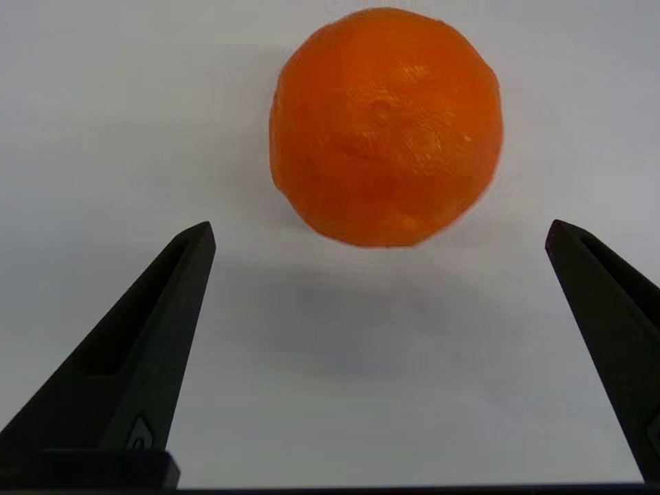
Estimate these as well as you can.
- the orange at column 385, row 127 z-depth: 11 centimetres.
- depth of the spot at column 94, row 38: 19 centimetres.
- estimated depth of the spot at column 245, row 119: 19 centimetres.
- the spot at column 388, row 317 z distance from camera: 20 centimetres.
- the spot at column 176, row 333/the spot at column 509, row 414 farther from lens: The spot at column 509, row 414.
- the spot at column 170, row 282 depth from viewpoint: 10 centimetres.
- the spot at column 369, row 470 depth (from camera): 21 centimetres.
